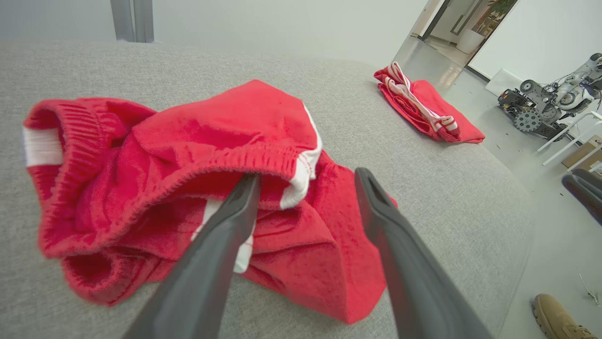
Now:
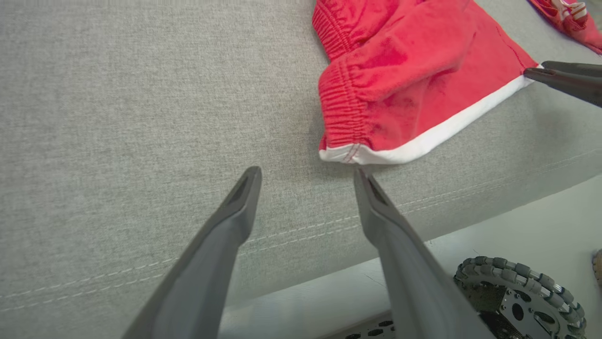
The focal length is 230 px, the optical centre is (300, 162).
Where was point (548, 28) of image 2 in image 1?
[424, 141]
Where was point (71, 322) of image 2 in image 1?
out of view
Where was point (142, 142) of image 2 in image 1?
out of view
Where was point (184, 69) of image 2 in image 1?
out of view
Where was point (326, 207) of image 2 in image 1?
out of view
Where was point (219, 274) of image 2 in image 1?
on the gripper
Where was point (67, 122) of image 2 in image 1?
out of view
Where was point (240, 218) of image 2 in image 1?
on the gripper
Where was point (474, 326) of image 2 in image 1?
on the gripper
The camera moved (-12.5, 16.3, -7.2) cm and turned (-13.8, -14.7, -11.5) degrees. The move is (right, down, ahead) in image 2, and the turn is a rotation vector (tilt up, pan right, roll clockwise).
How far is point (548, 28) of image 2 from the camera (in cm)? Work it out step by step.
Same point in image 1: (424, 141)
Lens distortion: too large to triangulate
Estimated depth ≈ 34.2 cm
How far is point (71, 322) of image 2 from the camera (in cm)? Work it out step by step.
Same point in image 1: out of view, so can't triangulate
Estimated depth ≈ 10.6 cm
